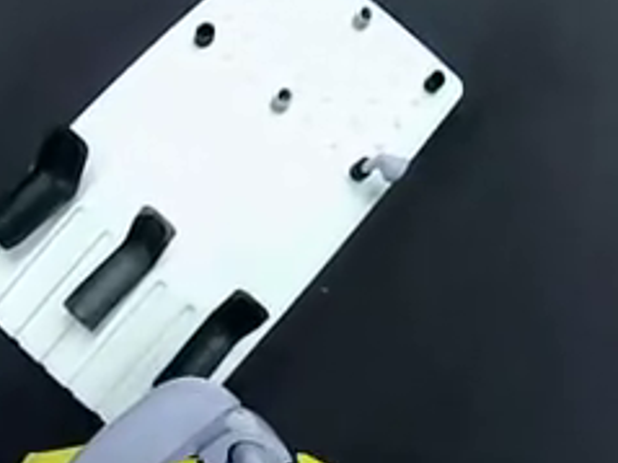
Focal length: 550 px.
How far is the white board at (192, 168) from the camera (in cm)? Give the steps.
Real span: about 15.9 cm
Edges: (106, 88), (311, 278)
Span in the image = sqrt((311 - 106)^2 + (278 - 88)^2) = 280 px
Distance = focal length * real span / span in the image = 550 * 15.9 / 280 = 31.2 cm
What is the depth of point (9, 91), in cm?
28.8
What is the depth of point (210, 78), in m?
0.302
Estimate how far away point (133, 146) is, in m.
0.292
